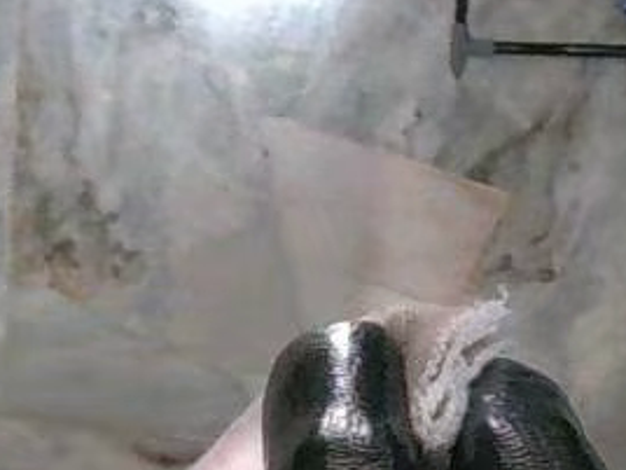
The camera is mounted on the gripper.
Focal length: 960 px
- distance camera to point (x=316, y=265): 1.04 m
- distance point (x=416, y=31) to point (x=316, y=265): 0.47 m
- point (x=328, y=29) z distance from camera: 1.36 m
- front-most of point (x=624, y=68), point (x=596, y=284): Point (x=596, y=284)
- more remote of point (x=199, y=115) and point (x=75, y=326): Point (x=199, y=115)
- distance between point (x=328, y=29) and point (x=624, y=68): 0.41 m
